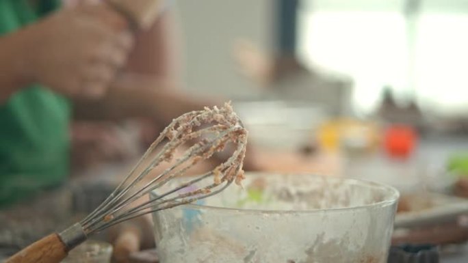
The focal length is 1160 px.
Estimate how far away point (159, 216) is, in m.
0.908
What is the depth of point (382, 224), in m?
0.907
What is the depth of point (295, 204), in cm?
100.4
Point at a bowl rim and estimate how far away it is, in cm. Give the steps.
Location: (384, 203)
Edge pixels: (150, 197), (398, 192)
Span in the image = sqrt((398 - 150)^2 + (197 - 192)^2) = 248 px
Physical span ≈ 20.0 cm
Depth = focal length * physical span / span in the image = 1160 * 20.0 / 248 = 93.5 cm
